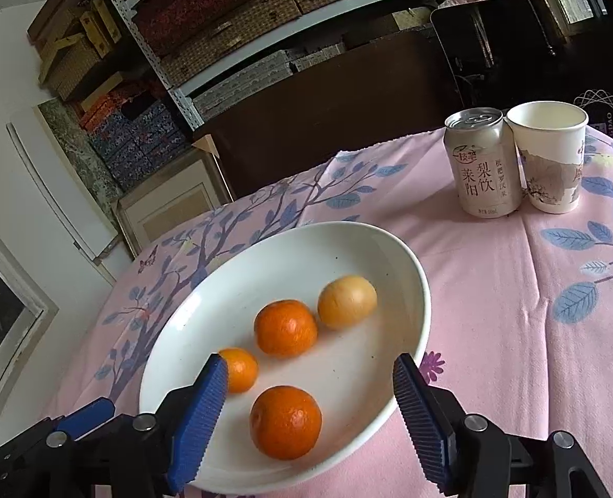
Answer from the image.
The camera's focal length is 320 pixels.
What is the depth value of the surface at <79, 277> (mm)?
1192 millimeters.
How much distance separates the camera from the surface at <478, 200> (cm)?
25.5 centimeters.
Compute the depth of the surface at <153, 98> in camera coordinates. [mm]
1264 millimeters.
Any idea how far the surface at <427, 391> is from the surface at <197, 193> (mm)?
1240 millimeters.
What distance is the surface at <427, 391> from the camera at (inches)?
3.3 inches.
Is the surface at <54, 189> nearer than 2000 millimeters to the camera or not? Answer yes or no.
Yes.
